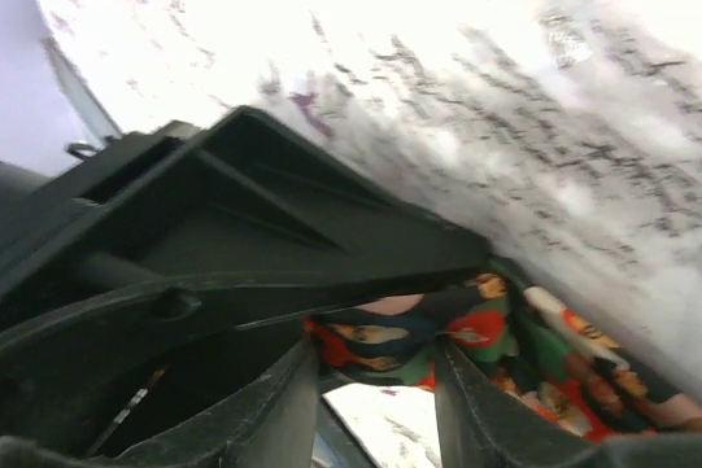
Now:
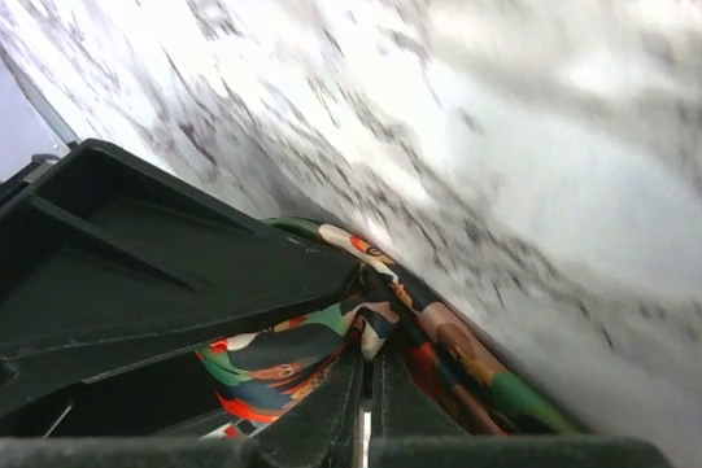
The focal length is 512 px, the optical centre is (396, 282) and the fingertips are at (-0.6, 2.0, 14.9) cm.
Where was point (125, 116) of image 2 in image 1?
[208, 95]
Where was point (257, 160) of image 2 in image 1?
[406, 126]
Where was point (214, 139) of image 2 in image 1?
[345, 107]
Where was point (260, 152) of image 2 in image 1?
[416, 116]
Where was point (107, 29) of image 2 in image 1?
out of view
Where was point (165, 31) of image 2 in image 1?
out of view
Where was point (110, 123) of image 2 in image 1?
[181, 107]
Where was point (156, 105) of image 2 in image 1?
[265, 77]
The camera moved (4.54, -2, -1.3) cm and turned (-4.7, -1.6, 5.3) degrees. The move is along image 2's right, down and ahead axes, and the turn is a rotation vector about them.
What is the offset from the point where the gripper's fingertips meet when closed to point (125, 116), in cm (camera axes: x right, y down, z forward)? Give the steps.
In image 1: (208, 95)
Lens distortion: small
Corrected for the turn = (208, 95) rotated by (4.7, 1.6, -5.3) degrees = (199, 66)
Shift in x = 199 - 125 = 74 px
Pixels from centre = 199 - 396 = -197 px
Depth = (focal length * move right - pixels from centre * move ahead) / shift = (512 * 4.54 - (-197) * (-1.3)) / 74 = (2324.48 - 256.1) / 74 = 2068.38 / 74 = 28.0 cm
Right of the camera ≈ -15.1 cm
Down from the camera ≈ -9.3 cm
From the fingertips = (right, down, depth) - fingertips = (-15.1, -9.3, 28.0) - (-0.6, 2.0, 14.9) = (-14.5, -11.3, 13.1) cm
Between the fingers? no
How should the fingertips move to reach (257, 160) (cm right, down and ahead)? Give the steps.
In image 1: (406, 126)
Lens distortion: small
Corrected for the turn = (406, 126) rotated by (4.7, 1.6, -5.3) degrees = (404, 78)
Shift in x = 404 - 257 = 147 px
Pixels from centre = 404 - 396 = 8 px
Depth = (focal length * move right - pixels from centre * move ahead) / shift = (512 * 4.54 - 8 * (-1.3)) / 147 = (2324.48 - (-10.4)) / 147 = 2334.88 / 147 = 15.9 cm
Right of the camera = (x - centre x) * depth / focal length = (257 - 396) * 15.9 / 512 = -4.3 cm
Down from the camera = (y - centre y) * depth / focal length = (160 - 282) * 15.9 / 512 = -3.8 cm
From the fingertips = (right, down, depth) - fingertips = (-4.3, -3.8, 15.9) - (-0.6, 2.0, 14.9) = (-3.7, -5.8, 1.0) cm
Between the fingers? no
